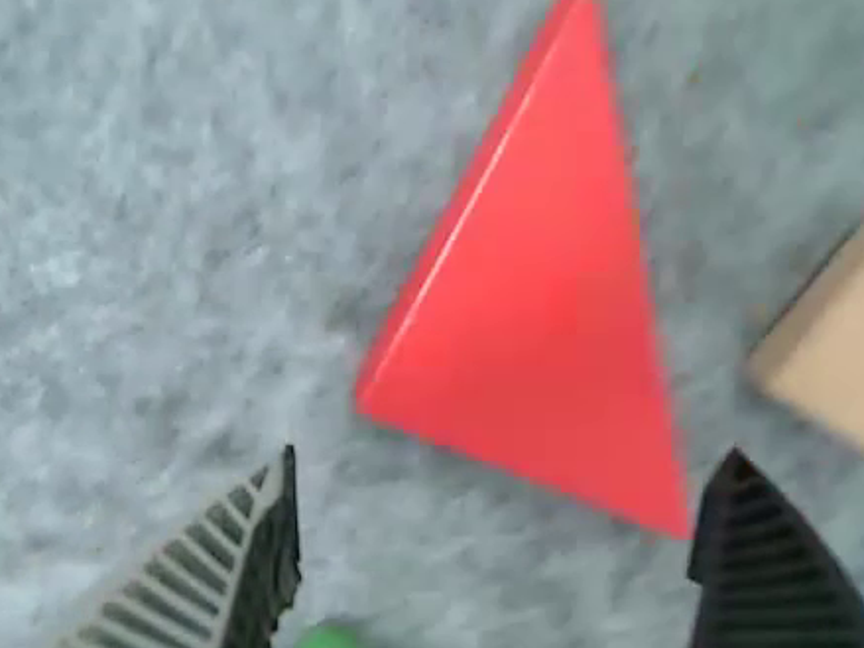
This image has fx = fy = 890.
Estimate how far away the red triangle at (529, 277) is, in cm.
15.5
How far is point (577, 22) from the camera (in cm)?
13.6
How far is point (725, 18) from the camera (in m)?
0.141
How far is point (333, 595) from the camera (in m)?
0.170
